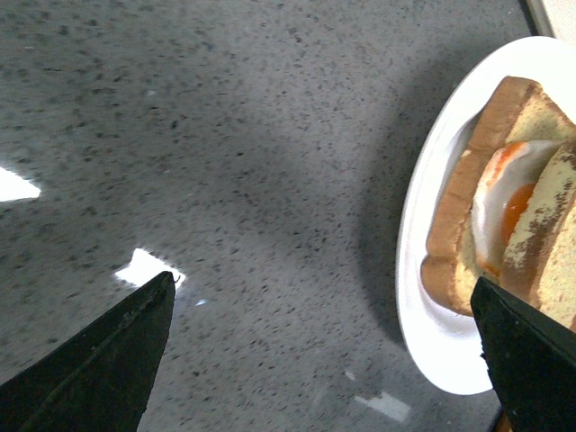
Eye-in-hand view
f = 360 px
range to the spot at pixel (321, 362):
20.0 cm.
the fried egg at (506, 193) depth value:
19.7 cm.
camera-nearest of the spot at pixel (539, 251) and the spot at pixel (470, 215):
The spot at pixel (539, 251).
the spot at pixel (224, 222) depth (from camera):
15.5 cm.
